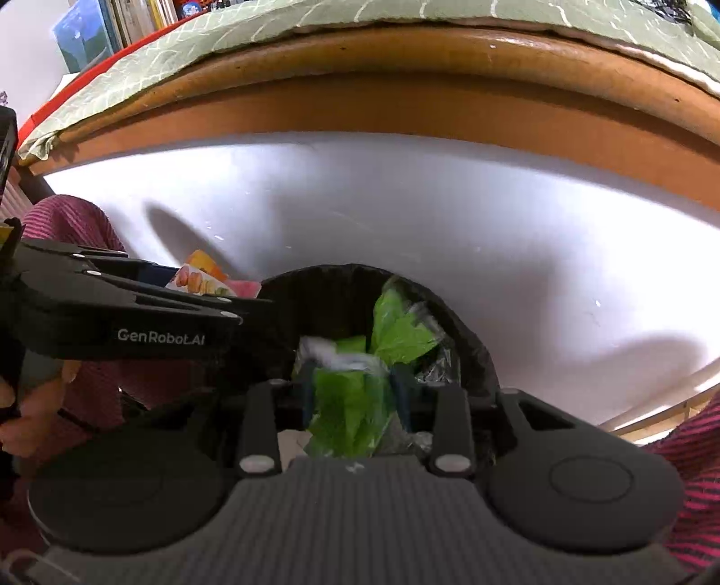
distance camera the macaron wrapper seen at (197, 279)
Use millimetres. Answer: Looks like 178mm.
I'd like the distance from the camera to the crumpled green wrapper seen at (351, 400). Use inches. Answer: About 4.8in.
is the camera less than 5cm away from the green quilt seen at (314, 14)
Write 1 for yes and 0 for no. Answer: 0
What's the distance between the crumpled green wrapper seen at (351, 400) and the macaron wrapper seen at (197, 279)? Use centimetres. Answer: Best guess: 11.5cm.
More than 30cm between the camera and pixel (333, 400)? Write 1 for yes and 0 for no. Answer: 0
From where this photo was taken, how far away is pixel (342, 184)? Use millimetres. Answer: 260mm.
